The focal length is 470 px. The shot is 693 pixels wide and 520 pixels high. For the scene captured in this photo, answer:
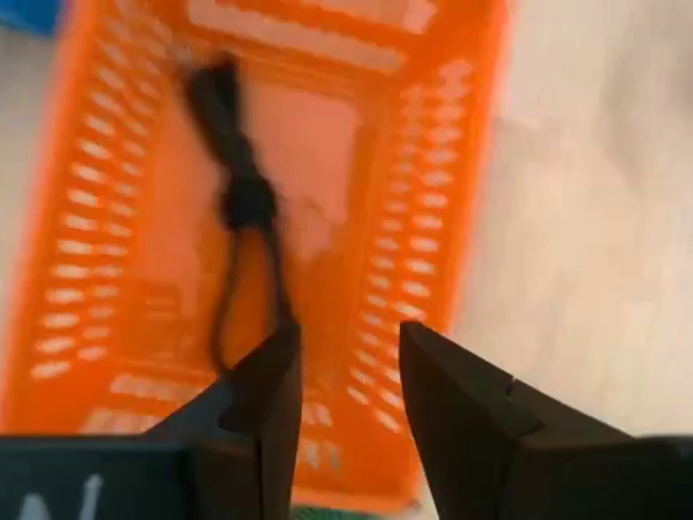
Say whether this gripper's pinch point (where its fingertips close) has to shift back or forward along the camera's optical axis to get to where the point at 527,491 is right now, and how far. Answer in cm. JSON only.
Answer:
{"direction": "back", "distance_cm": 5.2}

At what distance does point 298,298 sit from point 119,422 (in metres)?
0.078

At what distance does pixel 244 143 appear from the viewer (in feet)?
0.560

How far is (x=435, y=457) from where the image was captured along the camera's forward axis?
0.280ft

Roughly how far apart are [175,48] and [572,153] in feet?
0.553

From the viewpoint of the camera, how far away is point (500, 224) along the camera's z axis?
20.1cm

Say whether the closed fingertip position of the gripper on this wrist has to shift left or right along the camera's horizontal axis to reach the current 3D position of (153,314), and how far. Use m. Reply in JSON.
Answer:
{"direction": "left", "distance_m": 0.074}

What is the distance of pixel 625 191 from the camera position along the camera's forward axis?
214 millimetres

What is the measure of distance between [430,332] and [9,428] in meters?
0.110

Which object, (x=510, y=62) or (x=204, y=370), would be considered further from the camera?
(x=510, y=62)

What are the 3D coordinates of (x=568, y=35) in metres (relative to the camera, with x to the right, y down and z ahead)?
(0.095, -0.097, 0.208)

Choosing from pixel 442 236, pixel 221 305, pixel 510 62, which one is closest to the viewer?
pixel 442 236

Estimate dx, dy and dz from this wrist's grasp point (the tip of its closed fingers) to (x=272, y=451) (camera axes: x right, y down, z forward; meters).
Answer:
(-0.012, 0.007, -0.045)

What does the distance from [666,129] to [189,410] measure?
0.240 metres

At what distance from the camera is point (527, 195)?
8.03 inches

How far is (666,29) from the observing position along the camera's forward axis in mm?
219

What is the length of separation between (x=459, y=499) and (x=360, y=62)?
0.523 ft

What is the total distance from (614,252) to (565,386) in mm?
63

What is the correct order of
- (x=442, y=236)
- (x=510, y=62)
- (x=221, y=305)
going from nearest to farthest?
(x=442, y=236)
(x=221, y=305)
(x=510, y=62)

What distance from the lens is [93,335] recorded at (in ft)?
0.500

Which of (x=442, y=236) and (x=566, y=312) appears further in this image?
(x=566, y=312)

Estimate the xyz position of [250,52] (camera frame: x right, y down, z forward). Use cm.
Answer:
(-3.7, -7.9, 17.6)

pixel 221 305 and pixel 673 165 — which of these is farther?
pixel 673 165

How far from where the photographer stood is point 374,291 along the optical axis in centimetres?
18.0

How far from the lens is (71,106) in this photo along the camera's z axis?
0.123 metres

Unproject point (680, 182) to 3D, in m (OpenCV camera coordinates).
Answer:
(0.150, -0.035, 0.221)

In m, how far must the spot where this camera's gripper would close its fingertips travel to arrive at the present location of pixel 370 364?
0.067
